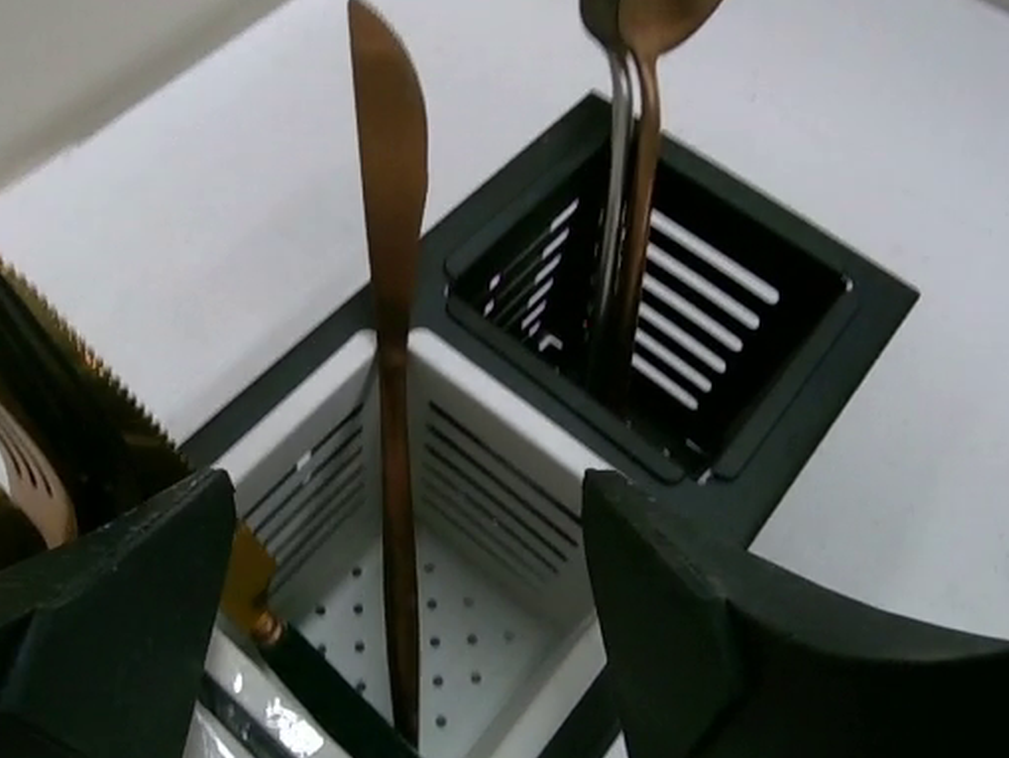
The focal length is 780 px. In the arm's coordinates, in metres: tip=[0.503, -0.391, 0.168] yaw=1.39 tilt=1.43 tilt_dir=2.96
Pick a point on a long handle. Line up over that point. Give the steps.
Long handle: at (393, 366)
Where the gripper would land: (396, 575)
Offset right in the image ≈ -0.002 m
Offset up in the image ≈ 0.037 m
Image right, in the arm's axes = (cos(yaw), sin(yaw)) = (cos(1.39), sin(1.39)) = (0.180, 0.984)
Image up, in the arm's axes = (-sin(yaw), cos(yaw)) = (-0.984, 0.180)
Move = offset right * image right + offset up * image up = -0.002 * (0.180, 0.984) + 0.037 * (-0.984, 0.180) = (-0.037, 0.005) m
New position = tip + move = (0.503, -0.391) + (-0.037, 0.005) = (0.466, -0.386) m
Length of the move = sqrt((-0.037)^2 + 0.005^2) = 0.037 m
Already lined up (within 0.02 m)? 0.037 >= 0.02, so no
